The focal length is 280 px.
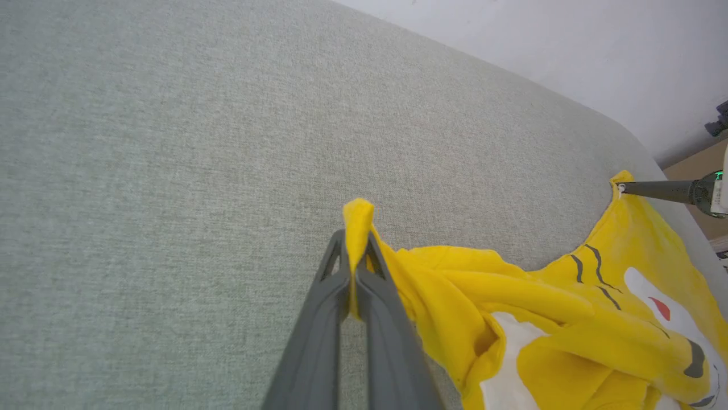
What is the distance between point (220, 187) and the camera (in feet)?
0.473

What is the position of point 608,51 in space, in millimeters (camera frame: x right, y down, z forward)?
(511, -301, 556)

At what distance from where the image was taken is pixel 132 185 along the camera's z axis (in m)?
0.130

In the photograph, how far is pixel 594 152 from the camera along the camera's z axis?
31.9cm

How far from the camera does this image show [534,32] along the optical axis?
0.513 meters

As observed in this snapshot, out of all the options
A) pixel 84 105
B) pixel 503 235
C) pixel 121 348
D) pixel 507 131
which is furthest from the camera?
pixel 507 131

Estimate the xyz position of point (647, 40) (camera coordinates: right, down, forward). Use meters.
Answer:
(0.584, -0.319, 0.537)

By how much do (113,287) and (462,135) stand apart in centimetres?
24.2

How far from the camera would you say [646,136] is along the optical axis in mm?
802

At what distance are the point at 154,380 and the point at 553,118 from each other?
40.5 centimetres

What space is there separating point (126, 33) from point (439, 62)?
0.262 metres

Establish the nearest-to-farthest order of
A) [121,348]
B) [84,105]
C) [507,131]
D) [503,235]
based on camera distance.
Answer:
[121,348], [84,105], [503,235], [507,131]

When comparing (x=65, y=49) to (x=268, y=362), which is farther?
(x=65, y=49)

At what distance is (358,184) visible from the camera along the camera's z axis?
176mm

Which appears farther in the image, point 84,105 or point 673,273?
point 673,273

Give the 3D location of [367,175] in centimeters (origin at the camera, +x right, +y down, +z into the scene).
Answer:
(0.4, -1.4, 18.2)

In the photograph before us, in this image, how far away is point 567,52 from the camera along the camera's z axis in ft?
1.814

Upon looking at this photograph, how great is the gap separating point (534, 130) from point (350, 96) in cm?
20.2

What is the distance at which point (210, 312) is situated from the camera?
0.121m

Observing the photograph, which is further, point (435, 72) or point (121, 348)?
point (435, 72)

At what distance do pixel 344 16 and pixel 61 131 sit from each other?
0.253 meters

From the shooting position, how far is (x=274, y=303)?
131 millimetres

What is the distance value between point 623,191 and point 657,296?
0.385 ft
